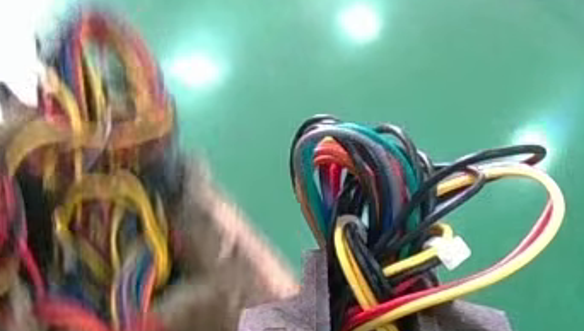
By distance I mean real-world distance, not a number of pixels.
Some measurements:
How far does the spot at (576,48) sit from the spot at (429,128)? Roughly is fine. 67 cm
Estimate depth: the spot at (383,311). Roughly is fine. 13 cm
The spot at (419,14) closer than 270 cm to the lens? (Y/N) Y
